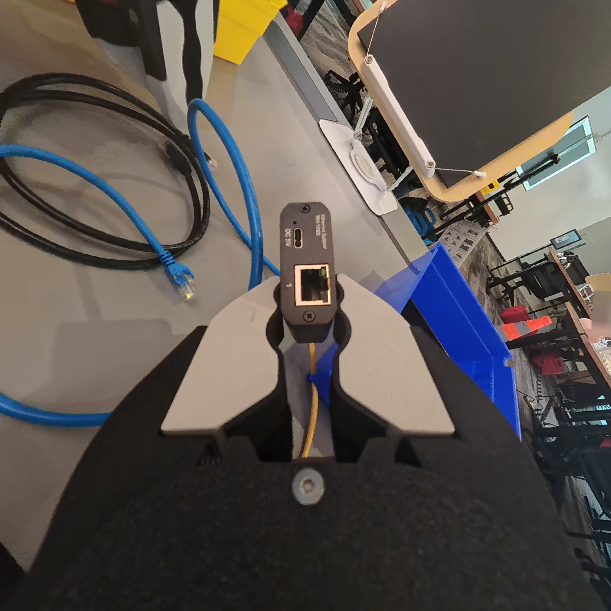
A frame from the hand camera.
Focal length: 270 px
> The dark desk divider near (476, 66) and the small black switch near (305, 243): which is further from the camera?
dark desk divider
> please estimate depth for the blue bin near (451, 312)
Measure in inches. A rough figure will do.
17
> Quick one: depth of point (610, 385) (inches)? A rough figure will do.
76
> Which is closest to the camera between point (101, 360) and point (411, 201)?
point (101, 360)
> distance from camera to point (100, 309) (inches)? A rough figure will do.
7
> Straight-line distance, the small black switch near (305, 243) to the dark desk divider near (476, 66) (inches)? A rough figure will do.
21
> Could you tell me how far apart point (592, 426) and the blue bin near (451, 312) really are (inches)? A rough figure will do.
119
